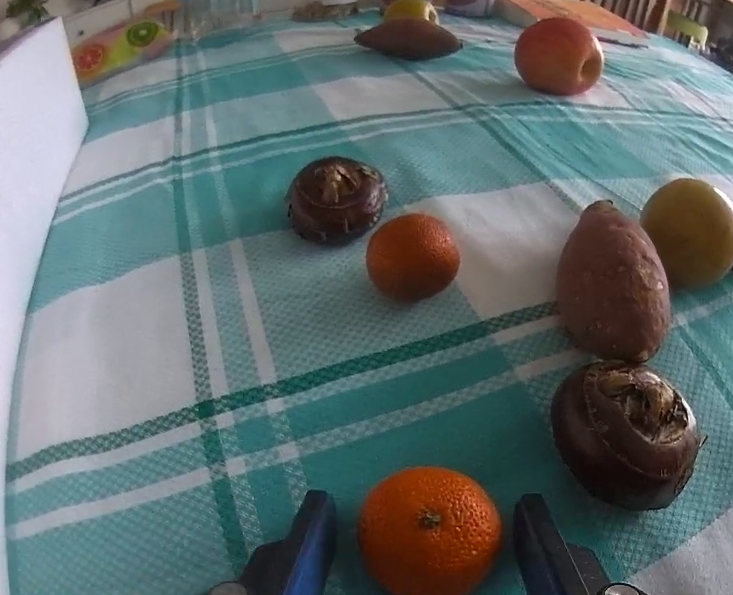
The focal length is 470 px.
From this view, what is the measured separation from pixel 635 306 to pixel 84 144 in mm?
349

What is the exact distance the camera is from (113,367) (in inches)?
6.05

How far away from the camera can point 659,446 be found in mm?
100

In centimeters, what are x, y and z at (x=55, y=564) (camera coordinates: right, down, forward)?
(-9.8, 7.3, 10.4)

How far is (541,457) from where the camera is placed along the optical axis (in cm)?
12.7

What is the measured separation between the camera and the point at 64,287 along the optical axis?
0.18m

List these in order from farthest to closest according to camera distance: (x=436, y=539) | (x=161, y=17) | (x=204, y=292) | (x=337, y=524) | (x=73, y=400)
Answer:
(x=161, y=17), (x=204, y=292), (x=73, y=400), (x=337, y=524), (x=436, y=539)

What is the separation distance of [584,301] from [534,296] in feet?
0.11

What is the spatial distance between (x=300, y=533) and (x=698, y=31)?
2501mm

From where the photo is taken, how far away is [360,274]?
0.18 m

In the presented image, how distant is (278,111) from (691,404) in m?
0.28

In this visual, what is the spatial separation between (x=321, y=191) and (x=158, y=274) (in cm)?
7.5

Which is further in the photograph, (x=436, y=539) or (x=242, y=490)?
(x=242, y=490)

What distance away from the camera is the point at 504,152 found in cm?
25.1

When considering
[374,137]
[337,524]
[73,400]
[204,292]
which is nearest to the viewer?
[337,524]

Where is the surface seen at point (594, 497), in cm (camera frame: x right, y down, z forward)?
(6.6, 5.7, 11.7)

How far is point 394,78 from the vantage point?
0.34m

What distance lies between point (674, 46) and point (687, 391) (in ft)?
2.52

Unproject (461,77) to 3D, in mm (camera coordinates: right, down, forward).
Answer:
(69, -176, 341)

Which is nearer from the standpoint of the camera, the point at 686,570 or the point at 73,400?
the point at 686,570

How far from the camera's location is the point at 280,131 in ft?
0.89

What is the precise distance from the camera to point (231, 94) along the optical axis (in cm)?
32.3
